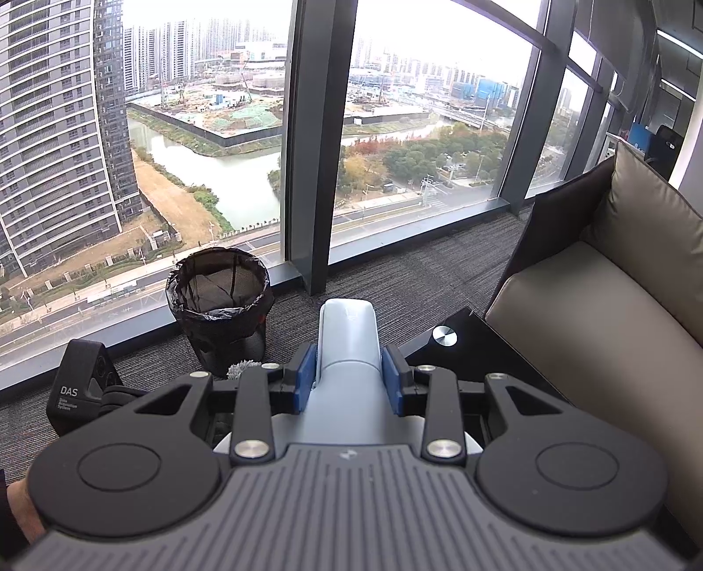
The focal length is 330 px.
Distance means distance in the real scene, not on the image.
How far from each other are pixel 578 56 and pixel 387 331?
2565mm

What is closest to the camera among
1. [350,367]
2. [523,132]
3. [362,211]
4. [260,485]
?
[260,485]

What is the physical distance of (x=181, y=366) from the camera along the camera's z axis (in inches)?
35.09

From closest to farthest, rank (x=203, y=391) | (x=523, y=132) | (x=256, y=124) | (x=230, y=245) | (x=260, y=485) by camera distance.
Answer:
1. (x=260, y=485)
2. (x=203, y=391)
3. (x=256, y=124)
4. (x=230, y=245)
5. (x=523, y=132)

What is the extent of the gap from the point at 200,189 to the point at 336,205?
1.787 feet

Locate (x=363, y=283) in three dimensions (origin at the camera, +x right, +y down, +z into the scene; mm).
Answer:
(49, 17, 1294)

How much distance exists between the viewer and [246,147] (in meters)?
0.912

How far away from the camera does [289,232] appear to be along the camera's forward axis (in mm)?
1200

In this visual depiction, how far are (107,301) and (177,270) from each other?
0.345m

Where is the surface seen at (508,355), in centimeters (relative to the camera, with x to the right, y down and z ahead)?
(26.5, 12.9, 49.0)

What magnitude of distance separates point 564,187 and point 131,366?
1363mm

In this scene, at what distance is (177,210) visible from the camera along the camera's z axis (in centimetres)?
88.0

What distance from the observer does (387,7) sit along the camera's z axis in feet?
2.730

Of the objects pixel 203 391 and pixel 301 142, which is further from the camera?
pixel 301 142

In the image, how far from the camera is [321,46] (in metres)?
0.706

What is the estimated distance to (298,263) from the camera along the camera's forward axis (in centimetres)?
121.1

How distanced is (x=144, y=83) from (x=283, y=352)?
0.901 meters

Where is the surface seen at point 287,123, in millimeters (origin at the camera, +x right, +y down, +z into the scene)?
(-201, -496, 935)

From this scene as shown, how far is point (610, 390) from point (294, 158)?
43.99 inches

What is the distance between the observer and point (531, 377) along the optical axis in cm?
45.2

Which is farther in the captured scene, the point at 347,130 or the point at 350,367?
the point at 347,130

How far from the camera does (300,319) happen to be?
3.637 ft

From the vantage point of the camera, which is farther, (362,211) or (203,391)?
(362,211)
